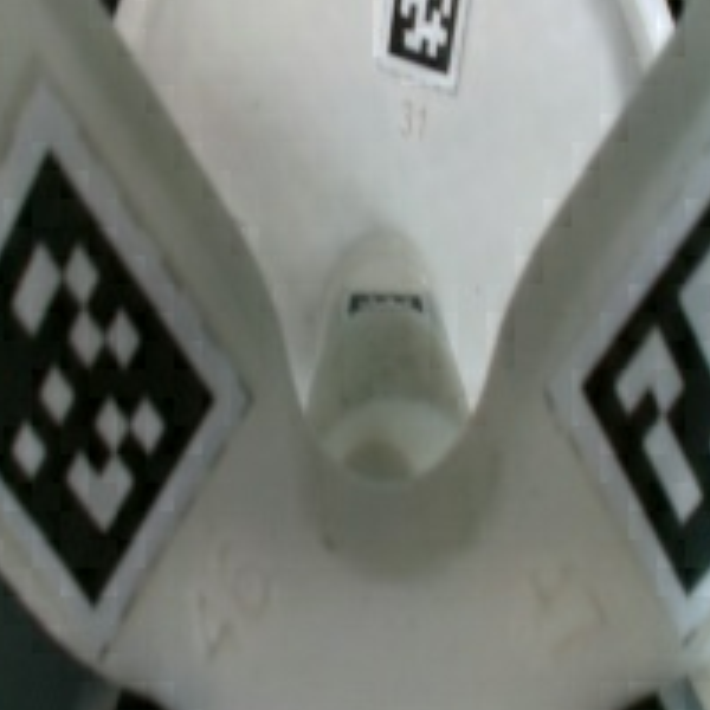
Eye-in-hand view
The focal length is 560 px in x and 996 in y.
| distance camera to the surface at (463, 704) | 7.0 centimeters |
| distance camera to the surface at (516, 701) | 6.9 centimeters |
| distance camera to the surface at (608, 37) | 18.2 centimeters |
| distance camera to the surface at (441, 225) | 19.3 centimeters |
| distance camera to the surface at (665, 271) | 5.3 centimeters |
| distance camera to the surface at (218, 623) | 6.6 centimeters |
